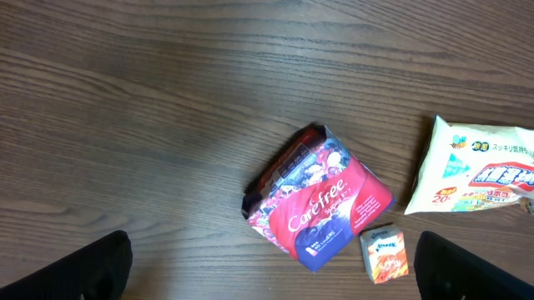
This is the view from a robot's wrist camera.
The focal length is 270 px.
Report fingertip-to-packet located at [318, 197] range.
It's 0.183 m.
